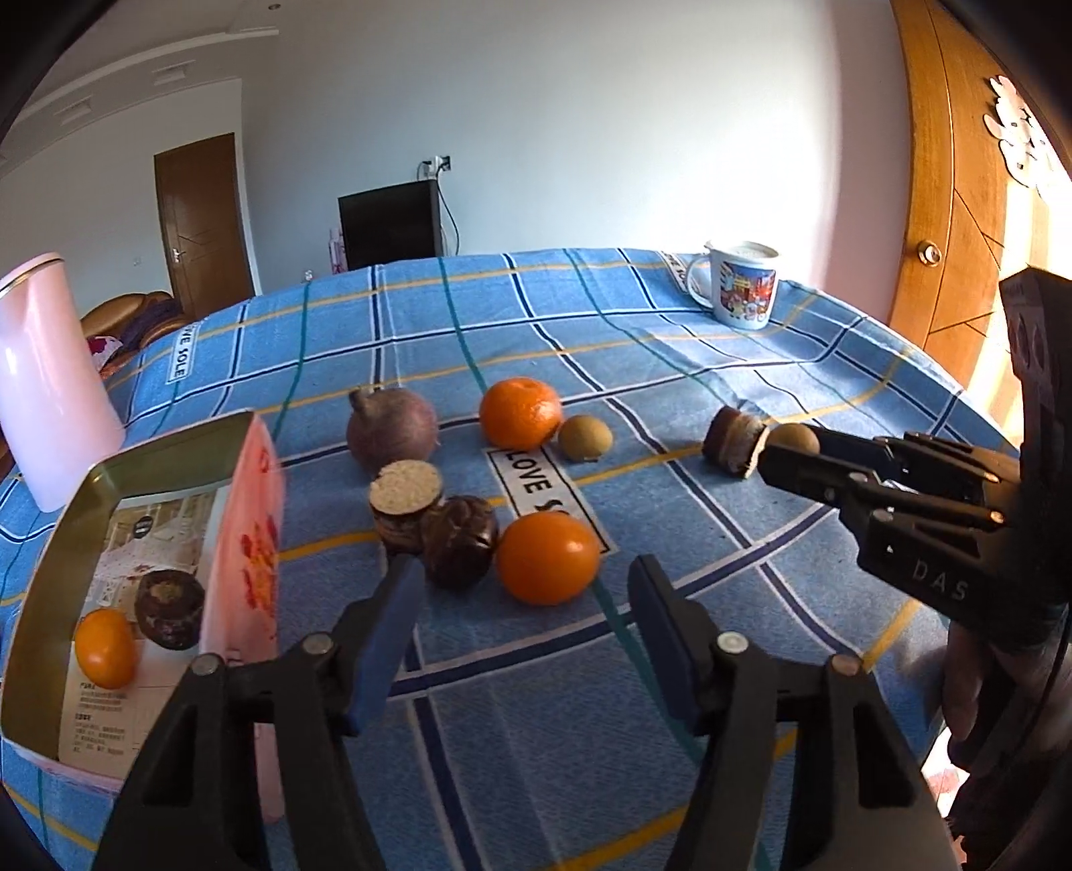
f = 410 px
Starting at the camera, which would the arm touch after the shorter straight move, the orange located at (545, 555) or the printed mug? the orange
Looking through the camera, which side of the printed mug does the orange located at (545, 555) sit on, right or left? left
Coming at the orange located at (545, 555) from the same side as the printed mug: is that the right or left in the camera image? right
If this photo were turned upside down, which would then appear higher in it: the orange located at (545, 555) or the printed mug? the orange
